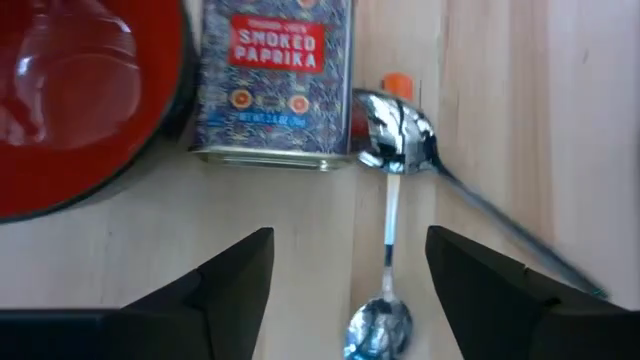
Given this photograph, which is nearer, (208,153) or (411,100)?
(208,153)

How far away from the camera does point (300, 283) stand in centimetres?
16.9

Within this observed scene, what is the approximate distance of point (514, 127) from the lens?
0.193m

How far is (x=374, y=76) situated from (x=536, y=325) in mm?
149

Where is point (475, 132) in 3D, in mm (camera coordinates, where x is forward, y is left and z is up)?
(189, -90, 30)

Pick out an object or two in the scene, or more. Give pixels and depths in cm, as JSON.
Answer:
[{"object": "small spoon", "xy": [385, 300], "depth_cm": 16.9}, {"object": "smoked paprika tin", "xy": [275, 85], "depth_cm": 12.8}, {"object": "red bowl", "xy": [80, 90], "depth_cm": 12.8}]

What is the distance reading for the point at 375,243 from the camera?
17.6cm

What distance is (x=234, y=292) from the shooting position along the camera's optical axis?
0.230 ft

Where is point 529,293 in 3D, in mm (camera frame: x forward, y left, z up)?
(63, -40, -22)

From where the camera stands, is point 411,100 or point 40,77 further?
point 411,100

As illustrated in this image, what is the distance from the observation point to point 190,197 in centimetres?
16.3

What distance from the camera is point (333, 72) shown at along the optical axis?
0.132 metres

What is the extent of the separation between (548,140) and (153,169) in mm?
226

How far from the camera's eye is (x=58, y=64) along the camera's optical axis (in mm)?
127

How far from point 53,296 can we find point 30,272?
0.050ft

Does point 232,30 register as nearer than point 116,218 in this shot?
Yes

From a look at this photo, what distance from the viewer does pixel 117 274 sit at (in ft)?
0.510
